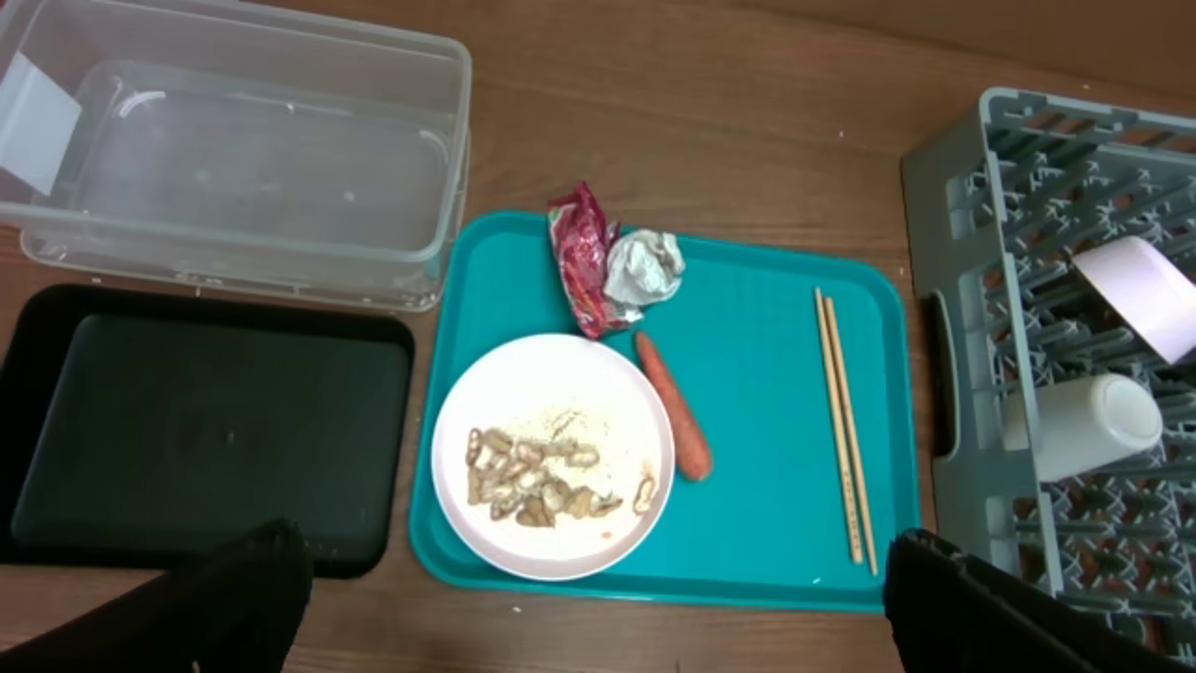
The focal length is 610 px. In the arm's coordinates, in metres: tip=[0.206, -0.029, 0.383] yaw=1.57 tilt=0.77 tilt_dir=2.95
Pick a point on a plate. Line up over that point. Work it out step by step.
Plate: pixel (550, 374)
Going straight down, the gripper lands at: (505, 530)
Gap right in the picture ≈ 0.031 m
Gap up in the picture ≈ 0.120 m
Picture right, in the arm's axes = (cos(yaw), sin(yaw)) = (cos(1.57), sin(1.57)) = (0.001, 1.000)
Picture up, in the arm's axes = (-sin(yaw), cos(yaw)) = (-1.000, 0.001)
Move = gap right * picture right + gap up * picture up = 0.031 * (0.001, 1.000) + 0.120 * (-1.000, 0.001) = (-0.120, 0.031) m
Goal = tip + move = (0.206, -0.029) + (-0.120, 0.031) = (0.086, 0.002) m
Length of the move = sqrt((-0.120)^2 + 0.031^2) = 0.124 m
Lined up before moving (within 0.02 m)? 0.124 >= 0.02, so no
